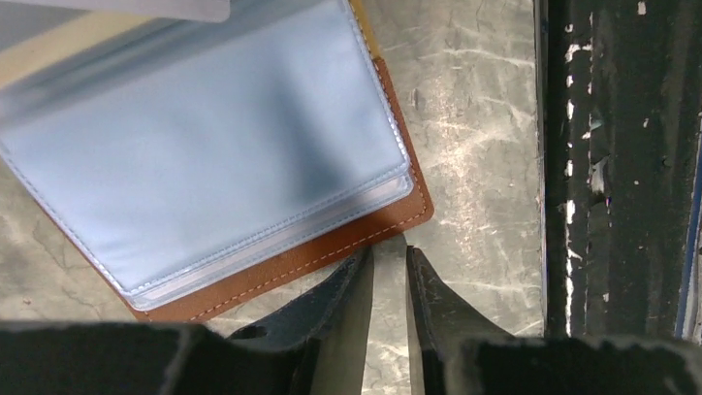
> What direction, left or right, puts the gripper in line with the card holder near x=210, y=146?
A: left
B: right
A
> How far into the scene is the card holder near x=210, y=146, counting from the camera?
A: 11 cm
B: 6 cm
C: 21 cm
A
